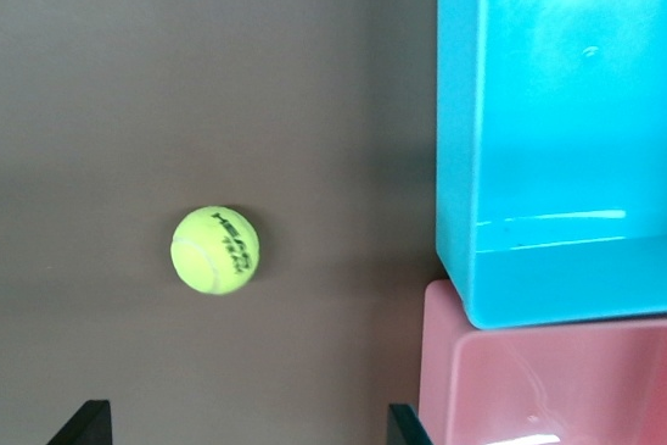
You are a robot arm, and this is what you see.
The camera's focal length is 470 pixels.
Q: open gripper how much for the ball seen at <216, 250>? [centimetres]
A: 6.5 cm
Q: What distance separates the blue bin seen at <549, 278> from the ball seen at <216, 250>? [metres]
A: 0.249 m
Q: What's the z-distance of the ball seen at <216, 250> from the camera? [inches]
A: 12.9 in
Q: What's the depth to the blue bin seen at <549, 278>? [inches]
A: 13.9 in
